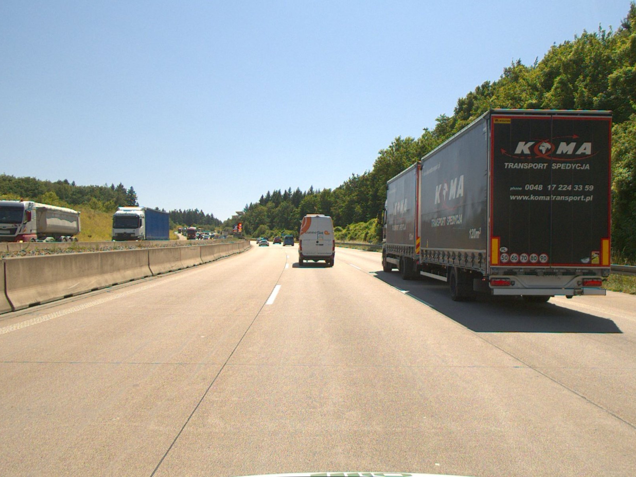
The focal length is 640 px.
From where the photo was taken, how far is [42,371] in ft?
24.4

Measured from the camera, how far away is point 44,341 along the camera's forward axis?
375 inches

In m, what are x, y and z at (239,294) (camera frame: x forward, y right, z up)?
(17.63, -2.16, -1.47)

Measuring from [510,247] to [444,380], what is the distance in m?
5.54

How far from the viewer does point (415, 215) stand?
21040 mm

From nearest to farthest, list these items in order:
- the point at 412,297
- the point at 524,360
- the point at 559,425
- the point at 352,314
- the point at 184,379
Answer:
1. the point at 559,425
2. the point at 184,379
3. the point at 524,360
4. the point at 352,314
5. the point at 412,297

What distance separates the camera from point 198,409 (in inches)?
230

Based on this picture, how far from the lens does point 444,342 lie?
9.77m

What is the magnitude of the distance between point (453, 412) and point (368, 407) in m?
0.78

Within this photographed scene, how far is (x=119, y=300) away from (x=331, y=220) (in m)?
18.4

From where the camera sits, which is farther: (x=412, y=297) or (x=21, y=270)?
(x=412, y=297)

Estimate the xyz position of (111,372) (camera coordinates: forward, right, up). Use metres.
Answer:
(7.36, -2.35, -1.45)

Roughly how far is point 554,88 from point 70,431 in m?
36.8

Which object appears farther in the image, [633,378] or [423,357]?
[423,357]

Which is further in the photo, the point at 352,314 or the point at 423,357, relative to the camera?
the point at 352,314

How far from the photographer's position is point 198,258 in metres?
36.0

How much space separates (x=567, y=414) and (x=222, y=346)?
5.01 meters

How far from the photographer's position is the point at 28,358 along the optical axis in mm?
8117

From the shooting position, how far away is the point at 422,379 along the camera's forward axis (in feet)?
23.4

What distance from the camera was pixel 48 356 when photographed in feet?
27.3

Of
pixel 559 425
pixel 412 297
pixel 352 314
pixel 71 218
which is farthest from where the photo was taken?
pixel 71 218

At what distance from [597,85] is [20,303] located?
33.0 metres

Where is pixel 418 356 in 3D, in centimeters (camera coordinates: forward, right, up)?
(852, 134, -150)
